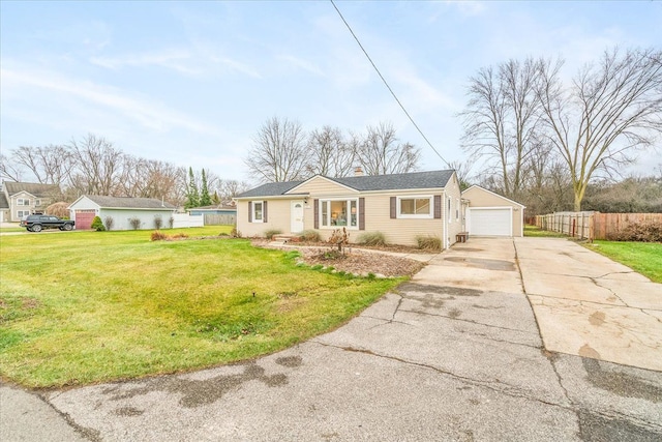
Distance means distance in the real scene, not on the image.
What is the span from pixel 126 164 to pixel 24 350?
48383 millimetres

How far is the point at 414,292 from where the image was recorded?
5996 millimetres

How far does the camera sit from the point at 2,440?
84.4 inches

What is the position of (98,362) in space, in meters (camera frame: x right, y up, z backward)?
(-2.69, -1.64, -3.32)

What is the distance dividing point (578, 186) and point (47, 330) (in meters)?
30.3

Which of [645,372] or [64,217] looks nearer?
[645,372]

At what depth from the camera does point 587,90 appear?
2156 cm

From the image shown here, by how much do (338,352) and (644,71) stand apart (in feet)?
94.9

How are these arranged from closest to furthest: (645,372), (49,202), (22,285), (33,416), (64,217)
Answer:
(33,416) < (645,372) < (22,285) < (64,217) < (49,202)

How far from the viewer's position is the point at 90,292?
253 inches

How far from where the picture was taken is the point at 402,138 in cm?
3309

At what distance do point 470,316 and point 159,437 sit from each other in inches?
171

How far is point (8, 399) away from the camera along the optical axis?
269 cm

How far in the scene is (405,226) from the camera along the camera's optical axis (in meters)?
13.1

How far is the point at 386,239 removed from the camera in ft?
43.8

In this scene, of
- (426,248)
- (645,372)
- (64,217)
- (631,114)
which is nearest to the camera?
(645,372)

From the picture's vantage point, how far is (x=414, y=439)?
2.06 meters

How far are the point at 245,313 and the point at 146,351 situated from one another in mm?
1631

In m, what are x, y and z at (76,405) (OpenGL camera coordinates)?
(-2.26, -1.63, -2.54)

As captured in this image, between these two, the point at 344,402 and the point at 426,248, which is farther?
the point at 426,248

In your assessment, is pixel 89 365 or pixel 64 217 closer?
pixel 89 365

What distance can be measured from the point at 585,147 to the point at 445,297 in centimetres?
2519

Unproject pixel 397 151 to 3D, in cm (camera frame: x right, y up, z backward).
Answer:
(784, 815, -3362)
